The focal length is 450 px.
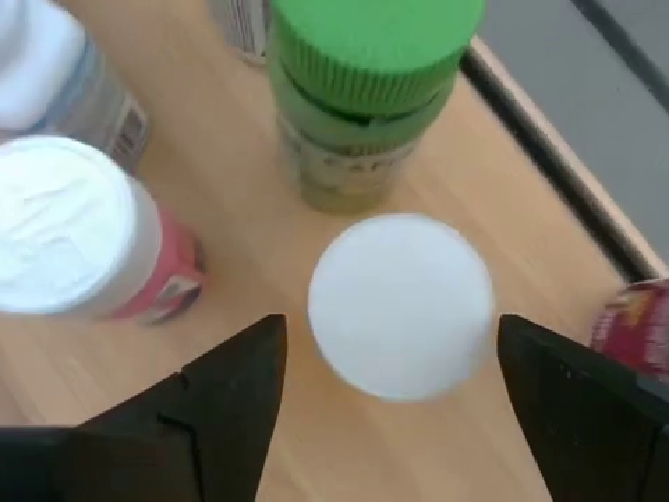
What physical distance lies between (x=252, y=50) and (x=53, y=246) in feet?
0.380

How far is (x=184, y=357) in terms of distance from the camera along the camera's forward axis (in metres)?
0.164

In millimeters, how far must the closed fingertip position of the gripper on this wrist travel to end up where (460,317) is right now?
23

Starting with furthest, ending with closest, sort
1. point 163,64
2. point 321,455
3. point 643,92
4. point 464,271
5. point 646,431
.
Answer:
1. point 643,92
2. point 163,64
3. point 321,455
4. point 464,271
5. point 646,431

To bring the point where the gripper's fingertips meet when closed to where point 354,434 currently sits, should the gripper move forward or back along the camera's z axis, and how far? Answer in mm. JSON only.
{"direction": "forward", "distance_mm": 54}

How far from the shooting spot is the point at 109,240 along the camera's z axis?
93mm

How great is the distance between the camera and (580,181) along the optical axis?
21.6 centimetres

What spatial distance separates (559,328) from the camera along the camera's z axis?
172 mm

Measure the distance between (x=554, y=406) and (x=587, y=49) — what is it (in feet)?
3.772

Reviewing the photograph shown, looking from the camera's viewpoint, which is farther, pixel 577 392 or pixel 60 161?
pixel 60 161

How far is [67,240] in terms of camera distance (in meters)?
0.093

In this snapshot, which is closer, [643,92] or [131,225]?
[131,225]

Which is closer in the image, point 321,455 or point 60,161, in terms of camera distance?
point 60,161

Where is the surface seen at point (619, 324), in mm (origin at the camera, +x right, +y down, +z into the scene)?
(102, 26, 156)

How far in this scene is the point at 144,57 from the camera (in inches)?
7.26

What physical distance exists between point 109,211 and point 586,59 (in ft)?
3.774

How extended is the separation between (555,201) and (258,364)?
0.150 metres

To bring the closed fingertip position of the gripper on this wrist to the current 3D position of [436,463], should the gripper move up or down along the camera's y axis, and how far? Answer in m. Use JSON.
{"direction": "down", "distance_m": 0.058}

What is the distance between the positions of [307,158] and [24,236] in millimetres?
70

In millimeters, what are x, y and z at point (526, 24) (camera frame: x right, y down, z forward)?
(431, -508, 991)

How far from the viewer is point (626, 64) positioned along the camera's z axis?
3.221ft

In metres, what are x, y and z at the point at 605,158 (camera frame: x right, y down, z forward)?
(0.581, -0.199, 0.937)

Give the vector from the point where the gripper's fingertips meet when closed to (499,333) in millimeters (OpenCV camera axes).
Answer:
(22, 0, -5)

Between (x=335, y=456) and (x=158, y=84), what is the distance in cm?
15.7

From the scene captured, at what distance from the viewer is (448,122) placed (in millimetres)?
186

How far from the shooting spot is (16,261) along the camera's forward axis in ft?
0.302

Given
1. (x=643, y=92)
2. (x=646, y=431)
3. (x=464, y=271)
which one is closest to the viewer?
(x=646, y=431)
